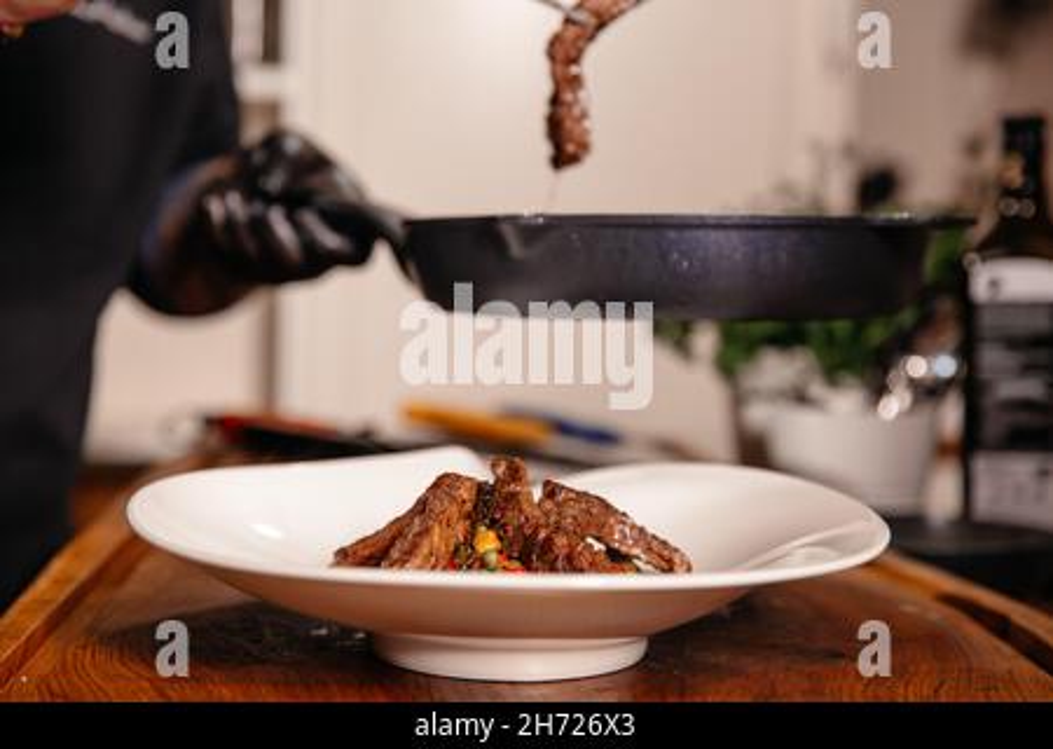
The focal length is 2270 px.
Depth to the black frying pan @ x=672, y=263, please. Use m. No need to be exact. Return JSON. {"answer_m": 0.9}
Depth estimate for the black glove @ x=291, y=214, please. Use m. No need to be exact. Return JSON. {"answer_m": 1.3}
Give me the depth of the white pot. Use m. No need to be exact. Return JSON. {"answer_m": 1.4}
Please tell me the depth of pixel x=988, y=303 as seen from the camera. Use m. No need to be exact. Return JSON. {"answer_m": 1.3}
